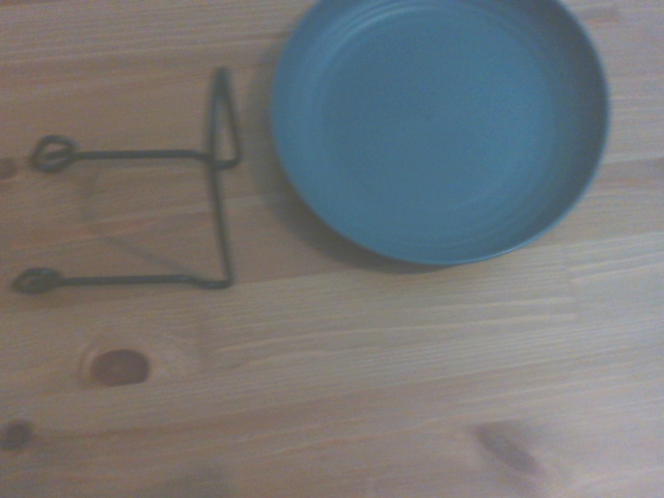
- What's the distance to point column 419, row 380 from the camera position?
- 346mm.
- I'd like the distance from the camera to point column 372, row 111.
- 382mm.
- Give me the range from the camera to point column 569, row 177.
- 364mm.
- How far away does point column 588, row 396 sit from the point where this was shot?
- 348mm.
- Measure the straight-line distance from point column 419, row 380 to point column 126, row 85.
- 249mm.
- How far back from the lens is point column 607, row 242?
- 372mm.
